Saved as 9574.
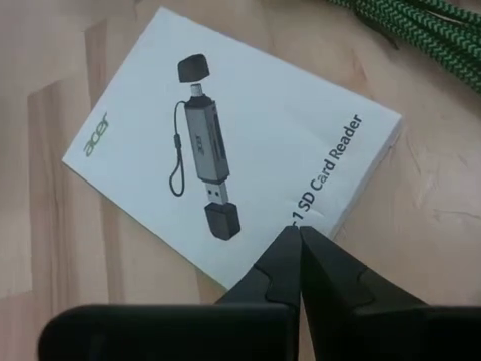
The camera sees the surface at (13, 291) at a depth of 139mm.
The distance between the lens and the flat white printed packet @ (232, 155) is 109mm.
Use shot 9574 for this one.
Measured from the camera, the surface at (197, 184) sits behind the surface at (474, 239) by 24mm.
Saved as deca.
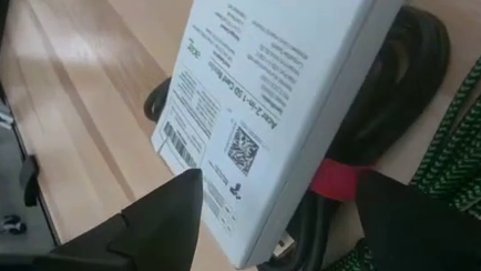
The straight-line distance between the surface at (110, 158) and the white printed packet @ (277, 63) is 212mm.
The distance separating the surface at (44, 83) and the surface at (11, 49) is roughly 135mm.
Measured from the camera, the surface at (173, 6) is 224mm away.
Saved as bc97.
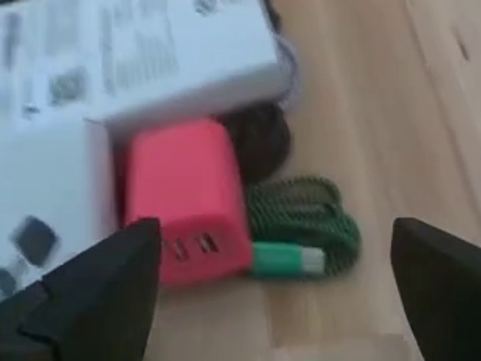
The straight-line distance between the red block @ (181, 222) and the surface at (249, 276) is 48mm.
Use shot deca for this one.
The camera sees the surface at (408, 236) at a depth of 78mm.
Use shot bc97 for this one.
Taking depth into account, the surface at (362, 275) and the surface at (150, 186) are 79mm apart.
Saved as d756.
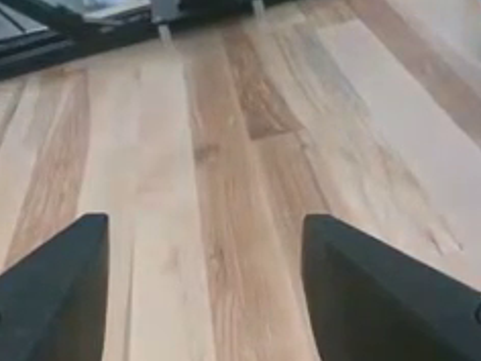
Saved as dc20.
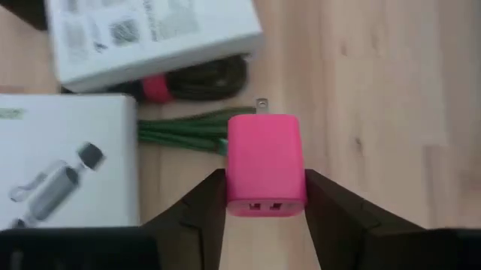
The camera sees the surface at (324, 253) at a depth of 81mm.
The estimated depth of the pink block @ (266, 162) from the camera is 97mm.
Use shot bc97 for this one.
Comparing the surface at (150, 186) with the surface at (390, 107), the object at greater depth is the surface at (390, 107).
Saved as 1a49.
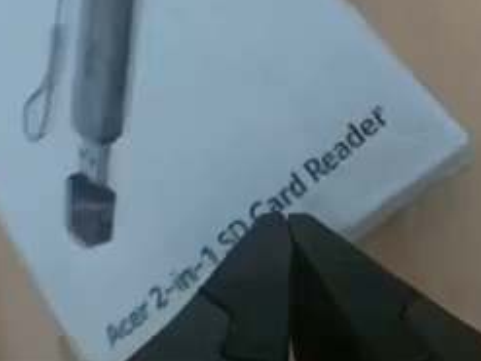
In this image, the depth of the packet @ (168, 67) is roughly 122mm.
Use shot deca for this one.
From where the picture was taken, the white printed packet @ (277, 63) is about 110mm away.
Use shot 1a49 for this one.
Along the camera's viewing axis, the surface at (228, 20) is 118mm out.
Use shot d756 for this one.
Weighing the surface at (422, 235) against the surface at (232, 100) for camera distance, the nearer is the surface at (422, 235).
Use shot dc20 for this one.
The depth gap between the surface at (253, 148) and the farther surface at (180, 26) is 35mm.
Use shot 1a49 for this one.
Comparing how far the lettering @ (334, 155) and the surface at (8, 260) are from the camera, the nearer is the lettering @ (334, 155).
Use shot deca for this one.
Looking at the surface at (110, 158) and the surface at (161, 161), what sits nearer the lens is the surface at (161, 161).
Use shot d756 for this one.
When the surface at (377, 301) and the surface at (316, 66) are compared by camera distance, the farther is the surface at (316, 66).
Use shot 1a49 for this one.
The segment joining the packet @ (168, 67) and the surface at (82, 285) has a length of 47mm.
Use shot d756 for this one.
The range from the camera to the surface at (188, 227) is 417mm.
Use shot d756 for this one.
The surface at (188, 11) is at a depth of 727mm.
